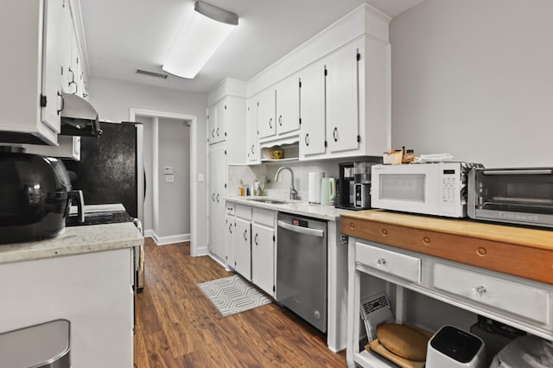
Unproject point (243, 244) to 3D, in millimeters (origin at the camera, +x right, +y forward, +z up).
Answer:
(-378, 3107, -682)

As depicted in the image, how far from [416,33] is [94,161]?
3.11 meters

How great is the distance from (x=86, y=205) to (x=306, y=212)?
7.11ft

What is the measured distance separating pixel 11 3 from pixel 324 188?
221cm

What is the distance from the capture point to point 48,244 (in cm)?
102

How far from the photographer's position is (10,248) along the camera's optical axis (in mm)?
955

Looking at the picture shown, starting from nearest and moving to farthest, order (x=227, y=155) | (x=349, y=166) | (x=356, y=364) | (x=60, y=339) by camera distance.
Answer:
(x=60, y=339) < (x=356, y=364) < (x=349, y=166) < (x=227, y=155)

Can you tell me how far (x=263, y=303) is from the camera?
8.64 ft

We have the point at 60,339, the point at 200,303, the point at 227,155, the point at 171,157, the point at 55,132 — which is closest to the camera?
the point at 60,339

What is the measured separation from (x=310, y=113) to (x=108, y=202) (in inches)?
87.4

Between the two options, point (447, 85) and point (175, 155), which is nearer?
point (447, 85)

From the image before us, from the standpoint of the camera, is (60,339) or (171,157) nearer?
(60,339)

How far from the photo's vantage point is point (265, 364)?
5.87 ft

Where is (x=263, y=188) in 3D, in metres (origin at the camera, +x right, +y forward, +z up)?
(-0.18, 3.88, -0.07)

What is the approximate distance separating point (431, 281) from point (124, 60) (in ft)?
11.7

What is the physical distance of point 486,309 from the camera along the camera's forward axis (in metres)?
1.15

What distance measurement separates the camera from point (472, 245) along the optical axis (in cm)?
117

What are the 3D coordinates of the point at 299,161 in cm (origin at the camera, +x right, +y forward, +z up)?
(24, 288, 24)

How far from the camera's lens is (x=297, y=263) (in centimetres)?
222

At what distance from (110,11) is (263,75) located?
1652 millimetres

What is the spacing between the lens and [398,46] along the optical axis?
221cm

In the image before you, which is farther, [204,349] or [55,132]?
[204,349]

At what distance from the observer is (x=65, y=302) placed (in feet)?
3.28
